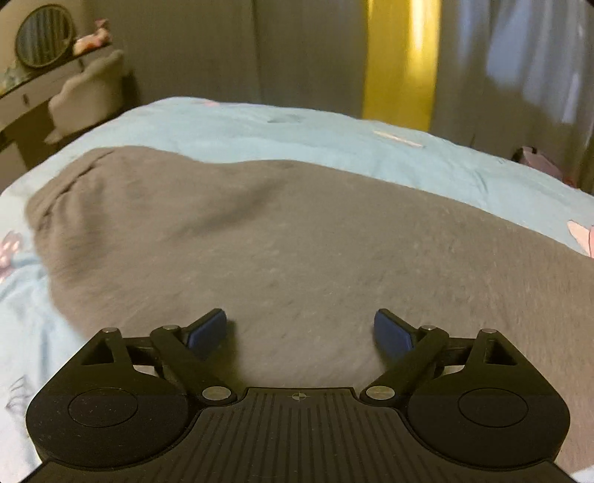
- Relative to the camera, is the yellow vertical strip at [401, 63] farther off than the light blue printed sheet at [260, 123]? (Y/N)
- Y
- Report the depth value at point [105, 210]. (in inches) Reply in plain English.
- Relative to the camera, point [105, 210] sits at a depth of 9.1 in.
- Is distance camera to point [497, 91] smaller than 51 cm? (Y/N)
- N
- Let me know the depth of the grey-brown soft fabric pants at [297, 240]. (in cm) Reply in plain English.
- The camera sees the grey-brown soft fabric pants at [297, 240] at a depth of 22.0 cm.
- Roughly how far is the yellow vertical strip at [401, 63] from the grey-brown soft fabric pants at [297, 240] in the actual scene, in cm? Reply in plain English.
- The vector from the yellow vertical strip at [401, 63] to the grey-brown soft fabric pants at [297, 240] has a length of 103.9 cm.
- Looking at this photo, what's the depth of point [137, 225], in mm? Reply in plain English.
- The depth of point [137, 225] is 232 mm.
